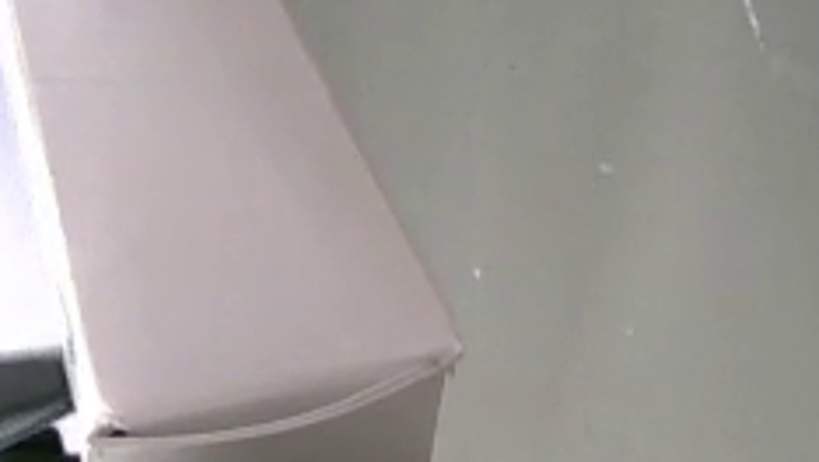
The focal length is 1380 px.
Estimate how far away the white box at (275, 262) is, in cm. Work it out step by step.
True size ≈ 3.1 cm
Edge pixels: (68, 304), (404, 237)
Apparent size = √((404 − 68)² + (304 − 237)²) = 343 px
Distance from the camera = focal length × true size / apparent size = 1380 × 3.1 / 343 = 12.5 cm
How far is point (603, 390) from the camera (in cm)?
34.4
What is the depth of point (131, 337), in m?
0.12
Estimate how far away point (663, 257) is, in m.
0.32
